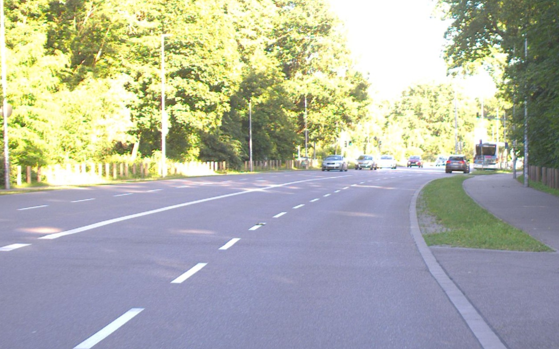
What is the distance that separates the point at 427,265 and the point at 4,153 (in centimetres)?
4294

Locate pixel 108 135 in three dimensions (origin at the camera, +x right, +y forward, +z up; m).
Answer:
(-8.77, 78.07, 2.00)

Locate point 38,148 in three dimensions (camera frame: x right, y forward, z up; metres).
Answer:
(-10.52, 66.65, 1.13)

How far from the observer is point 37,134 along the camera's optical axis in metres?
67.7

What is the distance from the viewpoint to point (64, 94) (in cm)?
7056

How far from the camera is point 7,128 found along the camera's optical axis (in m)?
61.1

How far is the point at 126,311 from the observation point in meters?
14.2

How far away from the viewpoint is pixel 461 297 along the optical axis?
16.2m

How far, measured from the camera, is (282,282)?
1764 centimetres

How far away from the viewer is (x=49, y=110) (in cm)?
7000

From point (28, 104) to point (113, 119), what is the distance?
1227cm

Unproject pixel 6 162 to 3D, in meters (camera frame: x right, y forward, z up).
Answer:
(-11.00, 61.56, 0.47)

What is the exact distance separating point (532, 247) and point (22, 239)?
7950mm

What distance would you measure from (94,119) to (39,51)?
1097 cm

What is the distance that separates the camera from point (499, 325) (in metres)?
13.5

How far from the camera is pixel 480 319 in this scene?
14.0 meters
